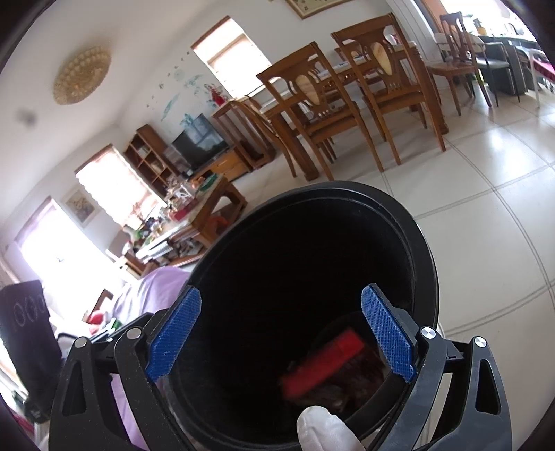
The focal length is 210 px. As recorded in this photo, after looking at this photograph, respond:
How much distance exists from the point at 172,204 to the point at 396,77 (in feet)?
8.24

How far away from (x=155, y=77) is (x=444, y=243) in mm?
4572

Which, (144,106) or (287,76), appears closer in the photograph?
(287,76)

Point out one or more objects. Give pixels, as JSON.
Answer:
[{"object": "red drink carton", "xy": [322, 367]}]

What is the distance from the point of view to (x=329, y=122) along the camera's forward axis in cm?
131.1

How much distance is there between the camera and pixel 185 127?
11.057 ft

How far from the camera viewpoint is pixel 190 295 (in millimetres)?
102

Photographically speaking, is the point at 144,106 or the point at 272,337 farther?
the point at 144,106

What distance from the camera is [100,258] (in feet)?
8.83

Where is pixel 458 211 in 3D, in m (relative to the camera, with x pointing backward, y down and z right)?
(-0.832, -0.112, 0.953)

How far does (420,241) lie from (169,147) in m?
4.31

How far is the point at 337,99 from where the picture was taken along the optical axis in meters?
1.28

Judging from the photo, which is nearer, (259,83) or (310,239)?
(310,239)

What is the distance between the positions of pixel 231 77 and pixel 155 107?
164.6 centimetres

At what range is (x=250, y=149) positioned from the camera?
10.605 ft

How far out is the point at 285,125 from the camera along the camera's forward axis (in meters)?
1.66

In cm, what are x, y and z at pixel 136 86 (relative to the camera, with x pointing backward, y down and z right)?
(-269.4, -278.8, -269.7)

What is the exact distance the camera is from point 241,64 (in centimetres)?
257.1
